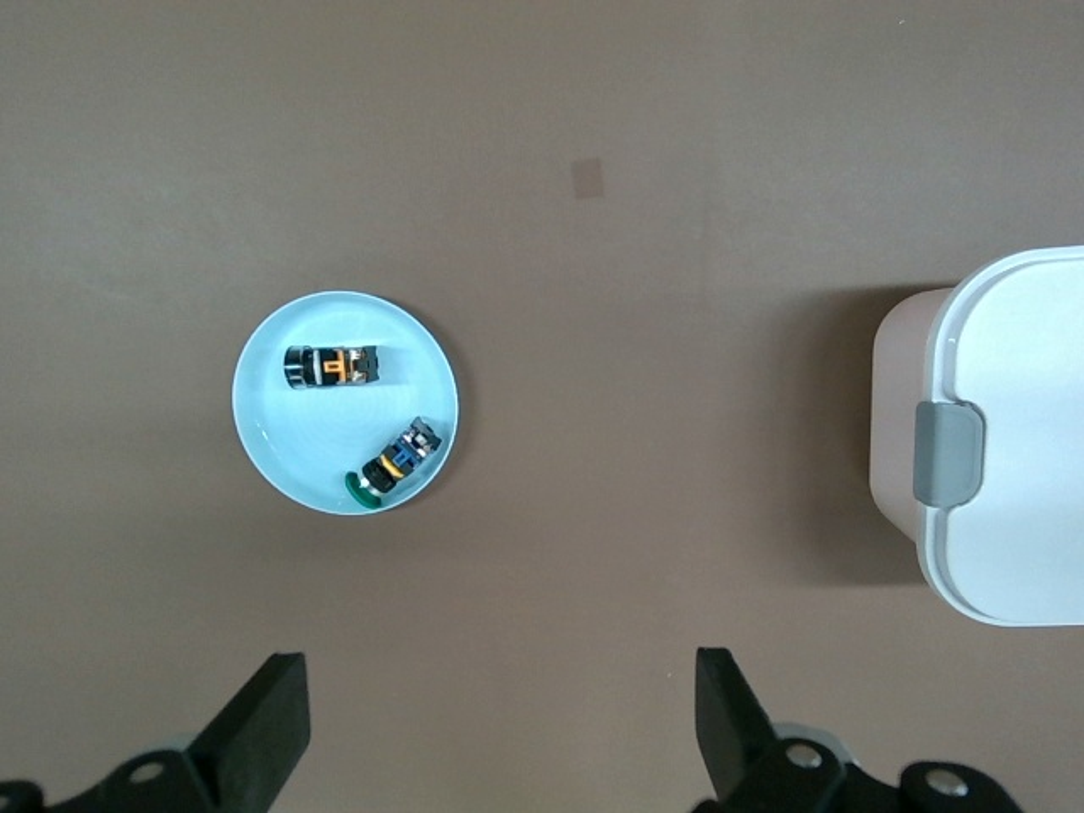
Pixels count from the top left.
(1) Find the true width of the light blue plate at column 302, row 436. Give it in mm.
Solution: 186 mm.
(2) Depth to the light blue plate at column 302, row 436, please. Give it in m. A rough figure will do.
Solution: 0.55 m.
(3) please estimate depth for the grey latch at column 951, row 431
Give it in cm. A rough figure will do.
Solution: 39 cm.
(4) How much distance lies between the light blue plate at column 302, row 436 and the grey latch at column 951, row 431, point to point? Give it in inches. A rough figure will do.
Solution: 19 in.
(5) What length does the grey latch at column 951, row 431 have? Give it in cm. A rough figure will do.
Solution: 6 cm.
